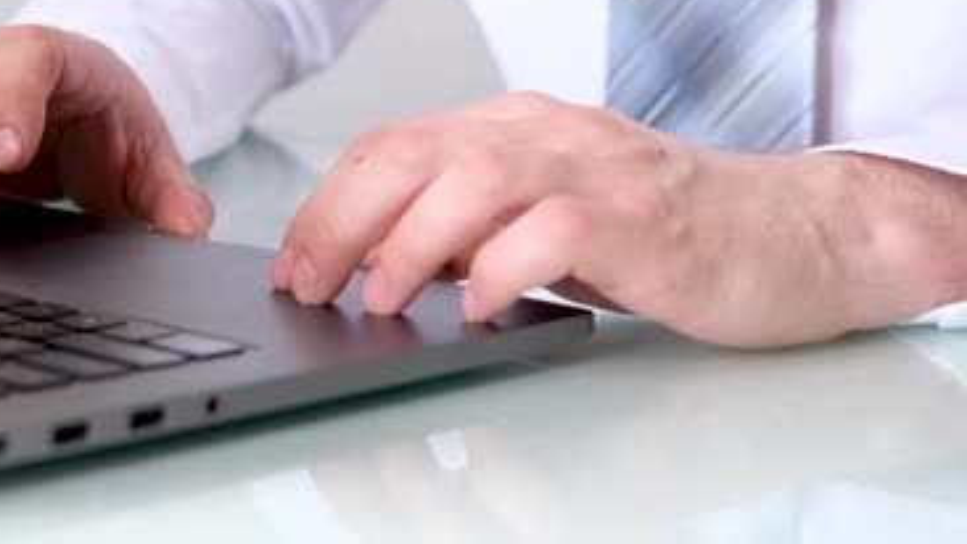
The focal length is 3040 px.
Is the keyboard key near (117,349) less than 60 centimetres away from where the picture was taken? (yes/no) no
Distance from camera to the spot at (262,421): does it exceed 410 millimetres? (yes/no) yes
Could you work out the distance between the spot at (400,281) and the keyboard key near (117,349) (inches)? 4.7 inches
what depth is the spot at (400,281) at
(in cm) 100.6 centimetres
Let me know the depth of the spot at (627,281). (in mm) 1028 millimetres
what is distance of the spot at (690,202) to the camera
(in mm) 1058 millimetres
